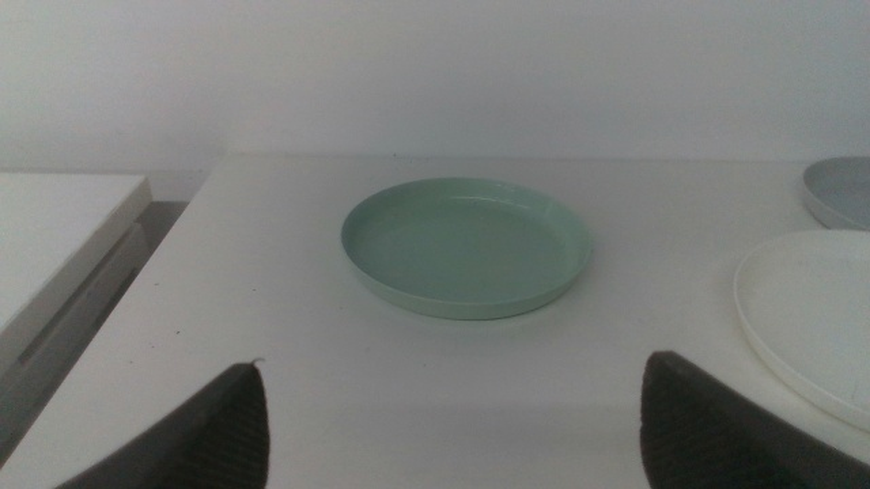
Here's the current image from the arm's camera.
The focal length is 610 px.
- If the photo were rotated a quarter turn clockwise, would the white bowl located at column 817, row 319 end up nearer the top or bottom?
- bottom
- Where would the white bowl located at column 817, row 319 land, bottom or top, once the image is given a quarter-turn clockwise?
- bottom
